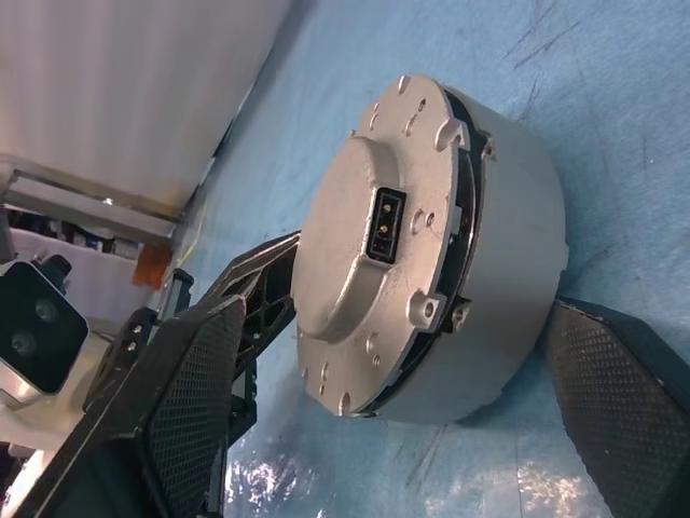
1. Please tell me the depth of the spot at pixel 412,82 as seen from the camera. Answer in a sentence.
From where the picture was taken, the spot at pixel 412,82 is about 106 mm away.
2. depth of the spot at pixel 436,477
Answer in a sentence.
The distance from the camera to the spot at pixel 436,477 is 118 mm.
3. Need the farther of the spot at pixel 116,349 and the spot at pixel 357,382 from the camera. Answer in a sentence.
Of the spot at pixel 116,349 and the spot at pixel 357,382, the more remote from the camera is the spot at pixel 116,349.
